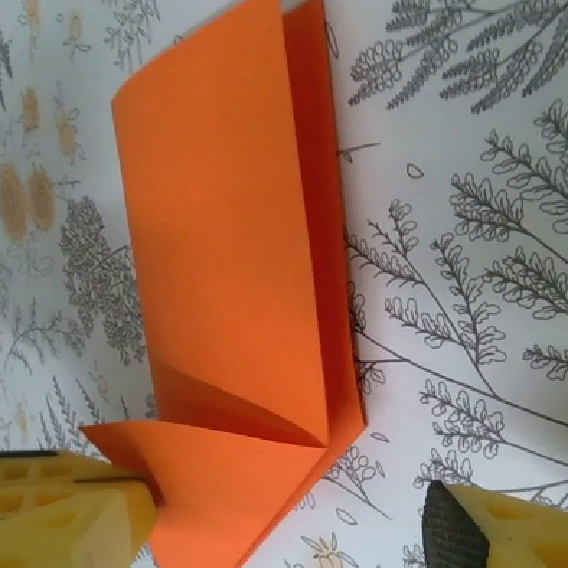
### Which way must you shift to be aligned with the orange paper near column 227, row 139: left or right?
Left, judging by the image.

### Along the line the hand is pointing, how far ahead of the fingertips does the orange paper near column 227, row 139 lie, in m?
Looks like 0.076m.

### Work out whether, in its camera frame, the gripper shifts up or down to point straight at the orange paper near column 227, row 139.
I'd say up.

